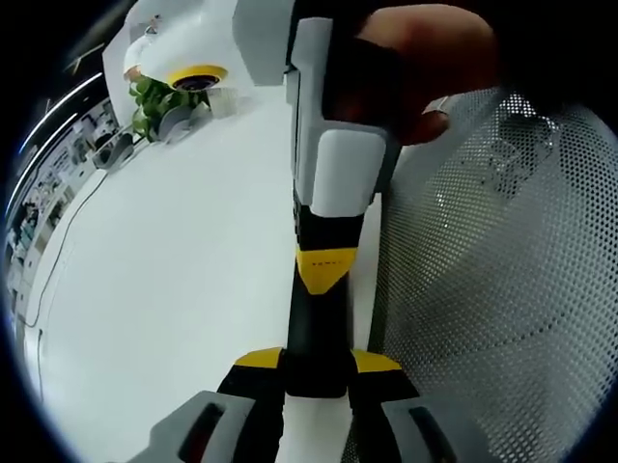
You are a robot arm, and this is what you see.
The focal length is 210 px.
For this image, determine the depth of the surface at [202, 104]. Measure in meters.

0.42 metres

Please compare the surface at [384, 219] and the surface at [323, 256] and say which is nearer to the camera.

The surface at [323, 256]

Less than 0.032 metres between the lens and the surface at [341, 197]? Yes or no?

No

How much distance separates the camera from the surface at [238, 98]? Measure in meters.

0.54 metres

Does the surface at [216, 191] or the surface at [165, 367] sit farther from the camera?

The surface at [216, 191]

